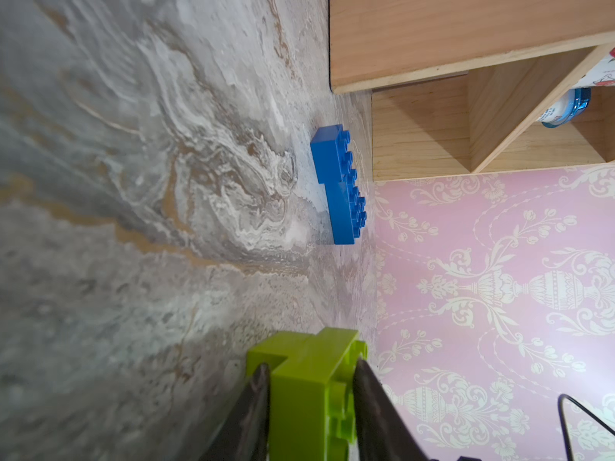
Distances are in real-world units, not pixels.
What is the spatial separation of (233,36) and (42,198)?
0.089 m

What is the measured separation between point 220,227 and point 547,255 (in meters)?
0.742

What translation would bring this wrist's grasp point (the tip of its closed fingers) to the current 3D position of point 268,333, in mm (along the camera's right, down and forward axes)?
(-21, -3, 30)

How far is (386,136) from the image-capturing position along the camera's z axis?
0.595m

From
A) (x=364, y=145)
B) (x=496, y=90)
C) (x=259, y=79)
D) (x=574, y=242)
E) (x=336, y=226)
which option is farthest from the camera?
(x=574, y=242)

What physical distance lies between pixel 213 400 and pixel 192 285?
39mm

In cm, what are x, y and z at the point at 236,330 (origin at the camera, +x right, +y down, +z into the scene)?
(-2.7, 3.6, 10.1)

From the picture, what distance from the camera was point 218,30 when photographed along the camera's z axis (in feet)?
0.308

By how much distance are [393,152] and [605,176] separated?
0.442 meters

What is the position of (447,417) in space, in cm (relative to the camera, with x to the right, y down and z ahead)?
(34.2, 42.5, 63.1)

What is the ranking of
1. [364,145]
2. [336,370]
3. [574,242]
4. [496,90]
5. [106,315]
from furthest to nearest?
[574,242] > [364,145] > [496,90] > [336,370] > [106,315]

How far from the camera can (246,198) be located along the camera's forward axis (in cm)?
10.9

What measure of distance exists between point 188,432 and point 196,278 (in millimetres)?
42

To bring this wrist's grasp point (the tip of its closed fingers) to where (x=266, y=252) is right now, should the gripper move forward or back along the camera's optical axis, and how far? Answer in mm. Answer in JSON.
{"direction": "forward", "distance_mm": 28}

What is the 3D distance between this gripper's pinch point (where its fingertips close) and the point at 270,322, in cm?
3.7

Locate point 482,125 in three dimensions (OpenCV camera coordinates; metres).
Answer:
(0.308, -0.173, 0.445)

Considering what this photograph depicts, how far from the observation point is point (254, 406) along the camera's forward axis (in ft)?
0.241

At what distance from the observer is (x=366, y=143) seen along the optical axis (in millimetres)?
504

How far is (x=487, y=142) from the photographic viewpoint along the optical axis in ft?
1.402

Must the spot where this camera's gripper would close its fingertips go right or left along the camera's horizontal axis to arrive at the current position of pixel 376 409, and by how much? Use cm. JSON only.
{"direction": "right", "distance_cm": 1.7}

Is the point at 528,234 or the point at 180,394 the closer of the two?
the point at 180,394

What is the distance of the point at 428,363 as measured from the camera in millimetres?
649

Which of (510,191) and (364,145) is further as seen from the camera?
(510,191)

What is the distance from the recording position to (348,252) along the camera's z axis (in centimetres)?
31.5

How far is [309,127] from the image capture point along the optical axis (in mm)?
186

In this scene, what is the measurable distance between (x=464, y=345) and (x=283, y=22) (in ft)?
2.360

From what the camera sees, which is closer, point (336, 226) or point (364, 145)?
point (336, 226)
